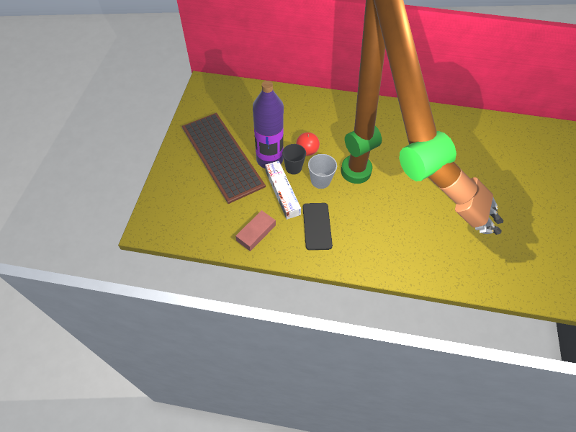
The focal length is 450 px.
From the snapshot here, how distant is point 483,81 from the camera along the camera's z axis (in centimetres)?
153.5

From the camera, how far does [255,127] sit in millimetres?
1327

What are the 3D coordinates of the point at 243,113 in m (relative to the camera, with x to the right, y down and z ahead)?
(-0.155, -0.359, 1.594)

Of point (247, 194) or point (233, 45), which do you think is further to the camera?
point (233, 45)

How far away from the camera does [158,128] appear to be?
106.65 inches

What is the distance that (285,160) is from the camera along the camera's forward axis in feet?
4.592

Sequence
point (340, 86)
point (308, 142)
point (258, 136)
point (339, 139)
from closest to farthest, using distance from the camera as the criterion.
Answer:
point (258, 136) < point (308, 142) < point (339, 139) < point (340, 86)

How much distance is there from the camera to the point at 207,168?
1450mm

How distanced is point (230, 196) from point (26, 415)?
1.338 metres

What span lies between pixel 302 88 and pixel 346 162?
396mm

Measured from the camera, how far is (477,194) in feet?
3.082

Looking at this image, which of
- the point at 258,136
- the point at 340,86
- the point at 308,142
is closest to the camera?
the point at 258,136

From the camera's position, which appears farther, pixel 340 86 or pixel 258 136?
pixel 340 86

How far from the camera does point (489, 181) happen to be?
144.8 cm

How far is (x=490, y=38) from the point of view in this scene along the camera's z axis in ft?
4.595

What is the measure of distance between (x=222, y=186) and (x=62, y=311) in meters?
0.590

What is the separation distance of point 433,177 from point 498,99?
874 mm

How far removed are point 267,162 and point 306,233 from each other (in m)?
0.272

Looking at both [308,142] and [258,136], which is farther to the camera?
[308,142]

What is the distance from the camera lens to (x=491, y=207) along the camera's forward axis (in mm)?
1003

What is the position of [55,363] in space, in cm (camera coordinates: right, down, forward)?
(-100.9, 64.1, 197.0)

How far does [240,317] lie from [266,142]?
26.65 inches

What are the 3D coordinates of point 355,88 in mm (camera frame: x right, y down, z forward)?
(245, -465, 1654)
